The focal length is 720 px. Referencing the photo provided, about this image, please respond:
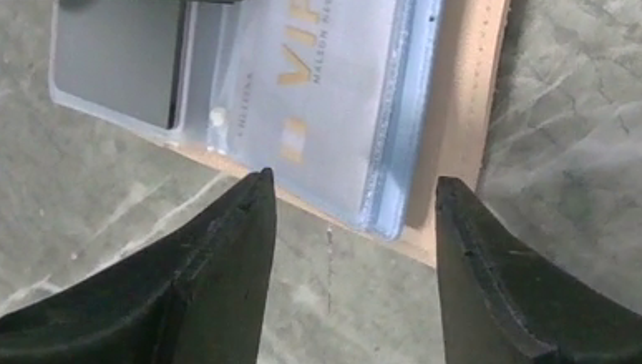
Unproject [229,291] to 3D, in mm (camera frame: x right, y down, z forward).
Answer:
(-13, 16, 110)

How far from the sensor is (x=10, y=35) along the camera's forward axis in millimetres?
273

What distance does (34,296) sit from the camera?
0.295 m

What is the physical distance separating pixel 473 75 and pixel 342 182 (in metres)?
0.043

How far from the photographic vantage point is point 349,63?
0.172 metres

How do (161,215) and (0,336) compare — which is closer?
(0,336)

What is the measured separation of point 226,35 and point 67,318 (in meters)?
0.131

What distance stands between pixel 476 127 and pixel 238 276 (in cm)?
7.1

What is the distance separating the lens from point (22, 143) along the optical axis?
0.281m

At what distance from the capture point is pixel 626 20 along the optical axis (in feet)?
0.458

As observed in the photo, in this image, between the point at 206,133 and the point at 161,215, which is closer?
the point at 206,133

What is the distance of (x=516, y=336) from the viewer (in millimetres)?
68

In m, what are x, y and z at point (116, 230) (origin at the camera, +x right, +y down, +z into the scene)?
(-0.069, 0.016, 0.255)

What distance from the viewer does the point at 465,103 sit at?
16.3cm

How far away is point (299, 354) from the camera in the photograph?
215 mm

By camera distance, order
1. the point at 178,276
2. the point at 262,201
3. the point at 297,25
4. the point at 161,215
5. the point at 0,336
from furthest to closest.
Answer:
1. the point at 161,215
2. the point at 297,25
3. the point at 262,201
4. the point at 178,276
5. the point at 0,336

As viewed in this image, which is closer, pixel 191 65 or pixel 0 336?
pixel 0 336

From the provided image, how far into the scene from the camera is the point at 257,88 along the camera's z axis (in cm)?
19.5

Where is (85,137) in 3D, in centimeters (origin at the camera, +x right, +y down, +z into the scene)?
(-8.1, -1.6, 25.7)

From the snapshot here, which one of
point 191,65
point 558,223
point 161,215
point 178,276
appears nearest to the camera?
point 178,276

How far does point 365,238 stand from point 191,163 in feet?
0.215

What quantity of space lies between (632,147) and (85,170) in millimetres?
187
